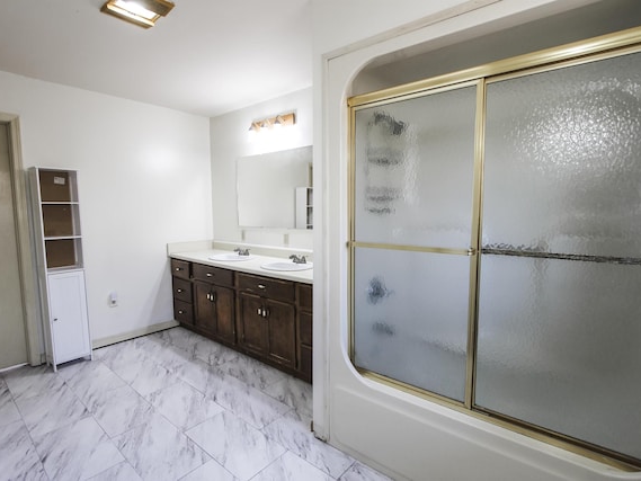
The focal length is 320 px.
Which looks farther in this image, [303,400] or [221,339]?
[221,339]

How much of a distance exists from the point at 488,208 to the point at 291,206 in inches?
87.5

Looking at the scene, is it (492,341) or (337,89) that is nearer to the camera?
(492,341)

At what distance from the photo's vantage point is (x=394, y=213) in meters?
1.67

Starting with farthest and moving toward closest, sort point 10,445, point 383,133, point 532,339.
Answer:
1. point 10,445
2. point 383,133
3. point 532,339

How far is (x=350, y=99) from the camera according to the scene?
176 cm

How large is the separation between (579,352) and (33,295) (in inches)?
157

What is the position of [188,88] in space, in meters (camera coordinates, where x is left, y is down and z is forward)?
(1.24, -1.44, 3.13)

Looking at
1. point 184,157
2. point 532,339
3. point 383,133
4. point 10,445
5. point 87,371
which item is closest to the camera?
point 532,339

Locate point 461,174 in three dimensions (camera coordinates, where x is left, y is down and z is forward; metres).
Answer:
(-0.64, -0.30, 1.44)

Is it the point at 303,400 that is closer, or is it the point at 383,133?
the point at 383,133

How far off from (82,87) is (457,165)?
348cm

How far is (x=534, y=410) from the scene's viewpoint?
4.38 ft

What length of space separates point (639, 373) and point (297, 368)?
2090 millimetres

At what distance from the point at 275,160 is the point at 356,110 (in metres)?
1.82

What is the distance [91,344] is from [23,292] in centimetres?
75

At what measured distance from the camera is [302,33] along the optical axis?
7.09 ft

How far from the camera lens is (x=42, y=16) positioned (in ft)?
6.48

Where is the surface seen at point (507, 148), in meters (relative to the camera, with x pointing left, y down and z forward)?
(-0.78, -0.39, 1.33)

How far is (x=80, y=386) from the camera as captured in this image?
267 cm

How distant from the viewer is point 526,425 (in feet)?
4.44

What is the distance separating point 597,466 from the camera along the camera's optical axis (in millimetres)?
1172

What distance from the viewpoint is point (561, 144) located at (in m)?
1.21
